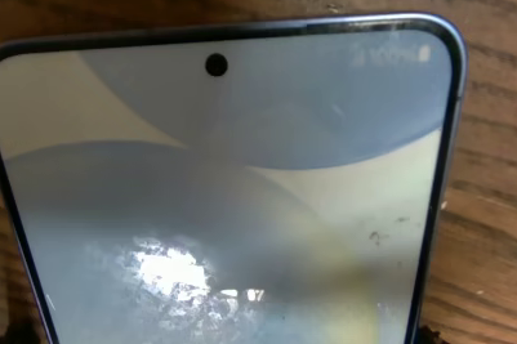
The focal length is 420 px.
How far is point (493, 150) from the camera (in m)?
0.079
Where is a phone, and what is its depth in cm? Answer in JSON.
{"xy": [219, 155], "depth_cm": 7.4}
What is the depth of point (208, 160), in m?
0.074
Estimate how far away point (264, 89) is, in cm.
6.9
